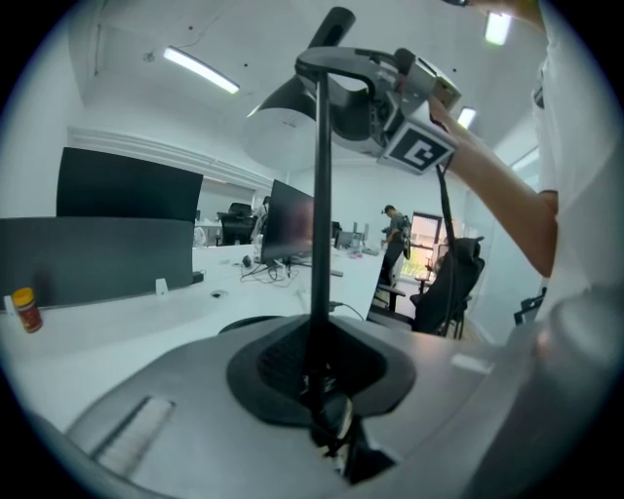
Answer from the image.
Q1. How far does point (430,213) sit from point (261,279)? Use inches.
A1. The distance is about 166.5 inches.

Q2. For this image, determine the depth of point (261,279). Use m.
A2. About 0.702 metres from the camera.

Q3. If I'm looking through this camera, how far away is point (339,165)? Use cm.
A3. Looks like 405.6 centimetres.

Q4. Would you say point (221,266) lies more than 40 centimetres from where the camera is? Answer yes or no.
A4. Yes

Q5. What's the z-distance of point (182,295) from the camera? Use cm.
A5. The depth is 40.7 centimetres.

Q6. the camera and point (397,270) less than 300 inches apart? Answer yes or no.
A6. Yes

